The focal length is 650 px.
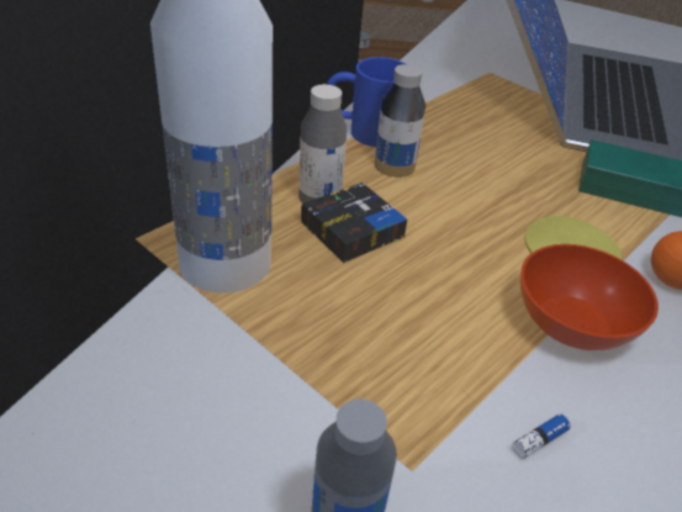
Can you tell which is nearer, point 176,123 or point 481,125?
point 176,123

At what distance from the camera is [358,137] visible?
822mm

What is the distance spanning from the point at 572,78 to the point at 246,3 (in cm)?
68.8

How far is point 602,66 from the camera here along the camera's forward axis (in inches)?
40.84

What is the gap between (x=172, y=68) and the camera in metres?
0.47

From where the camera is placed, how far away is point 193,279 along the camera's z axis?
1.974ft

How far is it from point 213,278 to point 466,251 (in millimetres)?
260

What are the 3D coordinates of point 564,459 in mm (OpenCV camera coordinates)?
(169, 154, 493)

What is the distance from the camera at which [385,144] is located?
74.9cm

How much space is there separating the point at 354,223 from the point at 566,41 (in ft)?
2.12

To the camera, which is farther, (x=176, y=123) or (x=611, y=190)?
(x=611, y=190)

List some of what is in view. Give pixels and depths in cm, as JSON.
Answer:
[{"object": "bowl", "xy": [586, 296], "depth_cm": 62.2}, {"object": "bottle", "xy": [353, 474], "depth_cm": 38.3}]

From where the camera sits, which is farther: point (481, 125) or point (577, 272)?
point (481, 125)

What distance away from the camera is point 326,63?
1454 millimetres

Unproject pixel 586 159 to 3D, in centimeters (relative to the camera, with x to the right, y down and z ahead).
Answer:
(29.7, -11.6, 78.5)

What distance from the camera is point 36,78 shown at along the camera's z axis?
763mm

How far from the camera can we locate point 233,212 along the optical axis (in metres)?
0.55

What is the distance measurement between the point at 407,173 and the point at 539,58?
0.23m
